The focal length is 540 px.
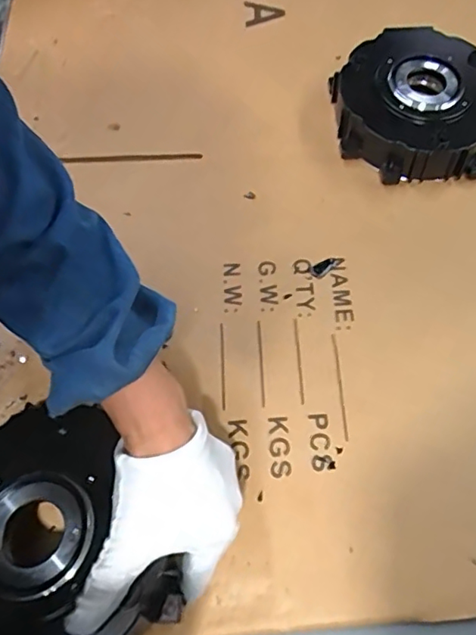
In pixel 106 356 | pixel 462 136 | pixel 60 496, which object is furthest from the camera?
pixel 462 136

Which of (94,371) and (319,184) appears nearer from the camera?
(94,371)

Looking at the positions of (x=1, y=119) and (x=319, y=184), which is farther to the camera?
(x=319, y=184)

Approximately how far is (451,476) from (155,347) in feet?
0.839

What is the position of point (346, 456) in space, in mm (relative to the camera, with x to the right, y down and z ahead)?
(87, 111, 426)

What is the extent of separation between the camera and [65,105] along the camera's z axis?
59.1cm

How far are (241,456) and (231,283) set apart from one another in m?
0.157

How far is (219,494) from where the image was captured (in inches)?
14.09

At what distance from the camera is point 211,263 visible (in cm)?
50.9

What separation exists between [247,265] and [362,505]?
232 millimetres

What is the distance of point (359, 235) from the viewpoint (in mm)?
510

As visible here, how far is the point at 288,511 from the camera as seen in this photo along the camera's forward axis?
16.25 inches

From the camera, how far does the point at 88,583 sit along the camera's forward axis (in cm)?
33.5

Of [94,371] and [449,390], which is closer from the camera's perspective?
[94,371]

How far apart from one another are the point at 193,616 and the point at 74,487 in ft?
0.403

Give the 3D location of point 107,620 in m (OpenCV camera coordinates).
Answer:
(-0.075, 0.180, 0.336)

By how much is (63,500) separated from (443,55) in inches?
20.84

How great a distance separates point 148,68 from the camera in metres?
0.622

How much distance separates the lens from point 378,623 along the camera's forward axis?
1.235ft

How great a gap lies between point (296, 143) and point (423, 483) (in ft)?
1.179

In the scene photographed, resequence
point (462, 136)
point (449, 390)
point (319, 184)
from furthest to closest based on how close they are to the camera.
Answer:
point (319, 184)
point (462, 136)
point (449, 390)

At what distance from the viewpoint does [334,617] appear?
0.380m

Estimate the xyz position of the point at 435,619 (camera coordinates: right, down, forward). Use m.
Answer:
(0.140, 0.213, 0.371)
